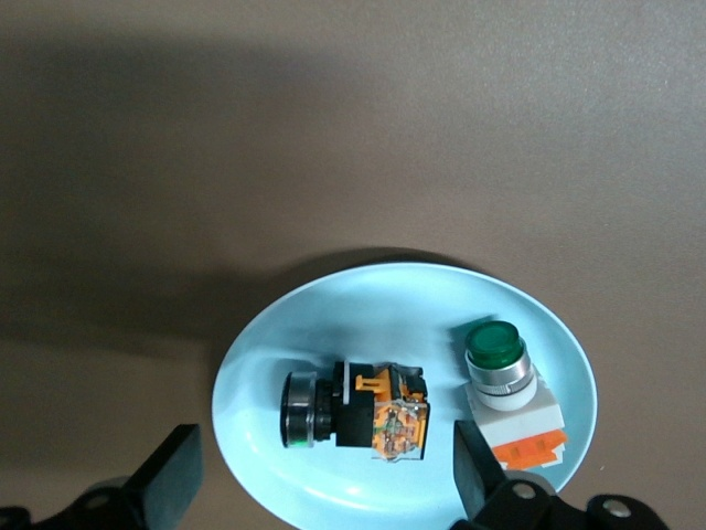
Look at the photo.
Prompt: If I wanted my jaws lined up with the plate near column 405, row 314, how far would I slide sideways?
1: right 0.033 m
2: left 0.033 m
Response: 1: right 0.033 m

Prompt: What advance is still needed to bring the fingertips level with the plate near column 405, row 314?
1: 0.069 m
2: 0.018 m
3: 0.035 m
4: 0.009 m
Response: 3: 0.035 m

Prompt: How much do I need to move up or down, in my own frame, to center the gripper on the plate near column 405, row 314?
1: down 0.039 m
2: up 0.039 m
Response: 2: up 0.039 m

